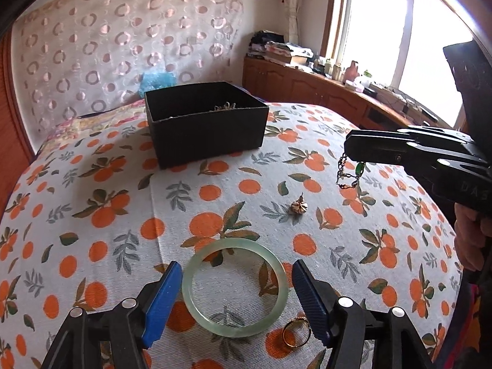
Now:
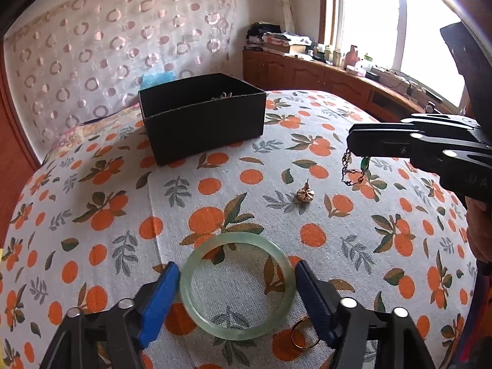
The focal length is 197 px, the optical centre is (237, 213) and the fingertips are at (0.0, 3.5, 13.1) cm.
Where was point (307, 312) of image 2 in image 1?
[299, 314]
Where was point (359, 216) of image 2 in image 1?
[347, 229]
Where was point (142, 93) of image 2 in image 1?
[148, 95]
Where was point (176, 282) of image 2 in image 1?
[179, 283]
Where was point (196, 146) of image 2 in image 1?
[198, 153]
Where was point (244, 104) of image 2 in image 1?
[247, 116]
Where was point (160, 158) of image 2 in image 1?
[164, 162]
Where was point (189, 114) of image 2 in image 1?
[194, 121]
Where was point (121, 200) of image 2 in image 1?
[123, 200]
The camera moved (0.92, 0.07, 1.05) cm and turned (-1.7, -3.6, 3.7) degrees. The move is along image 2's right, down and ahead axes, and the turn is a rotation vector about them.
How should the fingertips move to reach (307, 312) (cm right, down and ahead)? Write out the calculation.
In image 1: (299, 314)
Lens distortion: large, but it mostly cancels out here
Corrected for the turn = (299, 314) rotated by (1.7, 3.6, -3.7) degrees = (318, 304)
Disparity in x = 318 - 307 = 11 px
Pixels from centre = 318 - 237 = 81 px
Depth = (focal length × move right - pixels from centre × move ahead) / disparity = (197 × 0.92 - 81 × 1.05) / 11 = (181.24 - 85.05) / 11 = 96.19 / 11 = 8.7 cm
Right of the camera ≈ 3.6 cm
Down from the camera ≈ 5.1 cm
From the fingertips = (right, down, depth) - fingertips = (3.6, 5.1, 8.7) - (0.0, 3.5, 13.1) = (3.6, 1.6, -4.4) cm
Would closing now pinch that exact spot? maybe
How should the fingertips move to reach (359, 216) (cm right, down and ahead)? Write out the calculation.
In image 1: (347, 229)
Lens distortion: too large to triangulate
Depth ≈ 15.1 cm
Right of the camera ≈ 10.8 cm
Down from the camera ≈ 0.3 cm
From the fingertips = (right, down, depth) - fingertips = (10.8, 0.3, 15.1) - (0.0, 3.5, 13.1) = (10.8, -3.2, 2.0) cm
Would closing now pinch that exact spot? no
